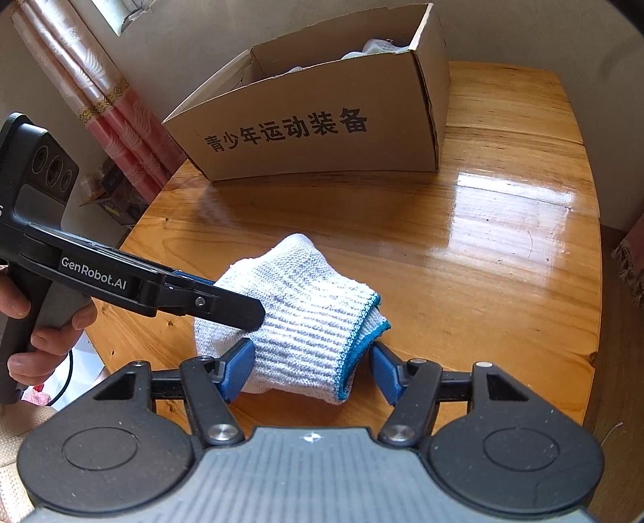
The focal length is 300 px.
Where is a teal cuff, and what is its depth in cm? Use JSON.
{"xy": [358, 342], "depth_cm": 13.2}
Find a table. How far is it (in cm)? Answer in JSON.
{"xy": [483, 241], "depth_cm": 17.8}
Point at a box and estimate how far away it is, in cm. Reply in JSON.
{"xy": [322, 141], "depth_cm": 24.5}
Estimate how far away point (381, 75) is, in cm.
16.7
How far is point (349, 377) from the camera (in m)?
0.134
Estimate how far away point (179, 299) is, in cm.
12.3
